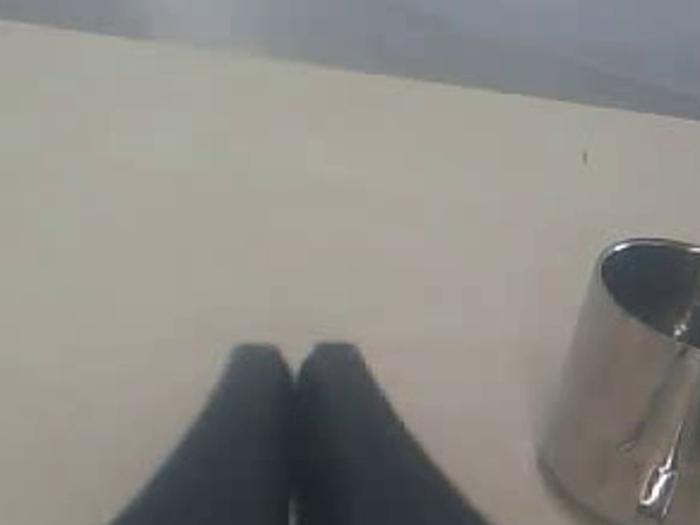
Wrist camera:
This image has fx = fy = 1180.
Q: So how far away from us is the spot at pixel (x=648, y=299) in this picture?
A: around 43.0 cm
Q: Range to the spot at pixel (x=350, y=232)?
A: around 58.6 cm
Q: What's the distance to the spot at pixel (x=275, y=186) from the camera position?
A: around 60.8 cm
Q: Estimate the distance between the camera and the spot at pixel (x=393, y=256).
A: around 57.4 cm
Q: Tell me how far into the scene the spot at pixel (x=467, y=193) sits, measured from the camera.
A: around 63.9 cm
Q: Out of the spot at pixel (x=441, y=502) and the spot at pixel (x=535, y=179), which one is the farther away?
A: the spot at pixel (x=535, y=179)
